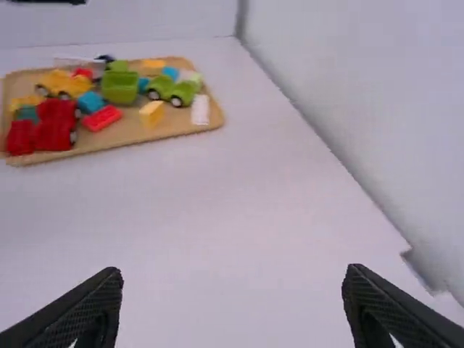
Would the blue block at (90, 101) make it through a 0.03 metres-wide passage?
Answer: Nope
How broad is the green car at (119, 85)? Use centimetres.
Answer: My estimate is 6.7 centimetres.
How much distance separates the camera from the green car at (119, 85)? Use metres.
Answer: I'd say 0.558 metres.
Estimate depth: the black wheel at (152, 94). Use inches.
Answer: Depth: 22.5 inches.
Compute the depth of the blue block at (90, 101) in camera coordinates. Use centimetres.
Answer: 50.9 centimetres or so.
